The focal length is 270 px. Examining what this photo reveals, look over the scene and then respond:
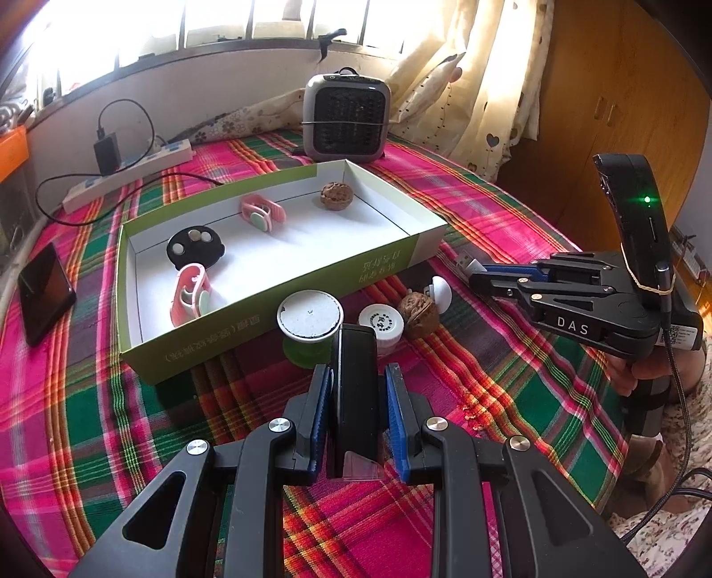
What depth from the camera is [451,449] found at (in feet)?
0.22

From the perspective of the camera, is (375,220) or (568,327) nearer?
(568,327)

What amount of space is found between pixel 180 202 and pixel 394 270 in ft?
0.64

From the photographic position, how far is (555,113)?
0.60 meters

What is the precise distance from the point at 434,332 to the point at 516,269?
0.08 m

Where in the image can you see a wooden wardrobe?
(623, 111)

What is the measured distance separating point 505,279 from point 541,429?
0.361 ft

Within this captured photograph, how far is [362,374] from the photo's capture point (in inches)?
4.19

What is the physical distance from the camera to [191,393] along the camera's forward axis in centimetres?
12.8

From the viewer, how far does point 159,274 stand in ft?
0.58

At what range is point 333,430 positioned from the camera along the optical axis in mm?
94

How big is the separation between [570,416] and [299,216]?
284 mm

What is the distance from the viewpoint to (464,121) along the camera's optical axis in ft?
2.05

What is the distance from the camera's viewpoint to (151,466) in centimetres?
9.5

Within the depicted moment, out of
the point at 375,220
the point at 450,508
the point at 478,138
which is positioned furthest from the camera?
the point at 478,138

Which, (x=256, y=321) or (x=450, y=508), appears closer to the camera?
(x=450, y=508)

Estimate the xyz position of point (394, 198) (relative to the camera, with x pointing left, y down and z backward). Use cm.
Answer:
(-3.6, -9.8, -24.1)

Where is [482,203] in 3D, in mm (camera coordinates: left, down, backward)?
(-176, -138, -336)
